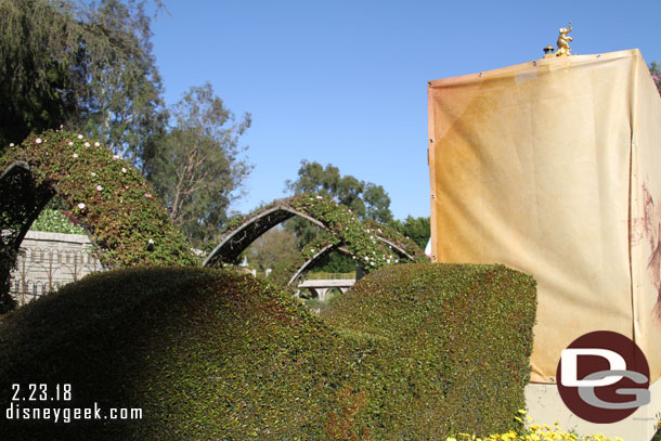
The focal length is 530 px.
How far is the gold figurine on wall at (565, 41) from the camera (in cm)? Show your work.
Endpoints: (569, 21), (567, 56)
Physical span ≈ 31.2 cm
Apparent span = √((569 − 567)² + (56 − 21)²) = 35 px
Depth = focal length × physical span / apparent span = 530 × 31.2 / 35 = 472.5 cm
